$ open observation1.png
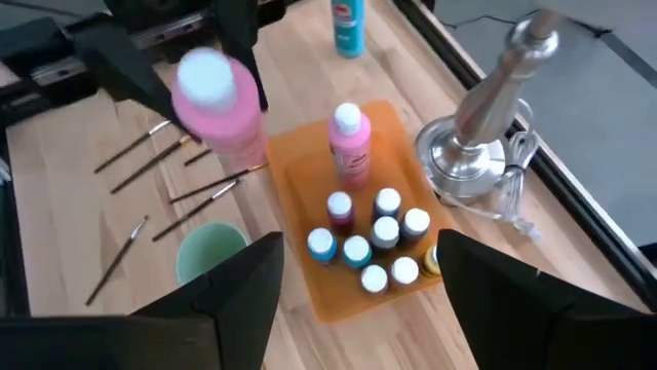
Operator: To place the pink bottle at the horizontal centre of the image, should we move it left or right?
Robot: Right
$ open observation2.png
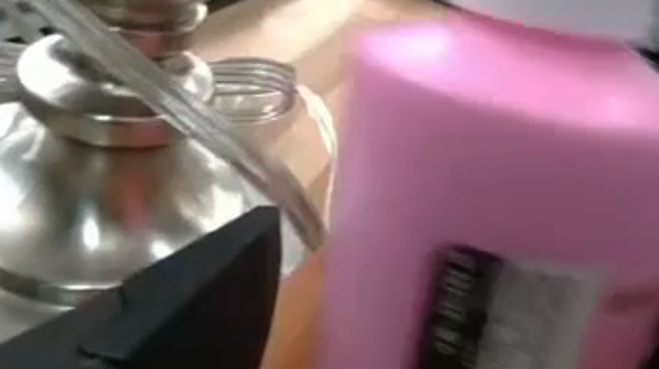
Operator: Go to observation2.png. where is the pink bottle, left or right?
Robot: Right
